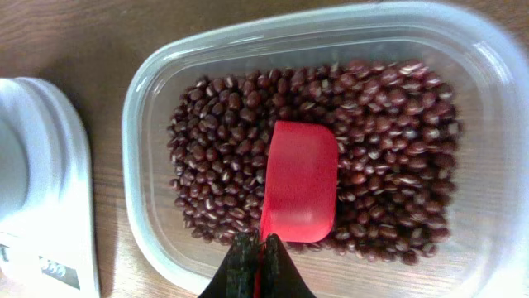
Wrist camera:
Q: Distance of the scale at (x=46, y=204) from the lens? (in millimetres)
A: 234 mm.
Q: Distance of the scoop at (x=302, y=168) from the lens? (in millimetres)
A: 110 mm.
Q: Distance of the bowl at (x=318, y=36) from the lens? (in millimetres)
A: 106 mm.
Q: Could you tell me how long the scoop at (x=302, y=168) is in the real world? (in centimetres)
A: 5.1 cm.
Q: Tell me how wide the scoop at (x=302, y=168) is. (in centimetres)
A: 3.0 cm.
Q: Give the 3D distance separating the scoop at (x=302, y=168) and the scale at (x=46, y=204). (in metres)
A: 0.243 m.
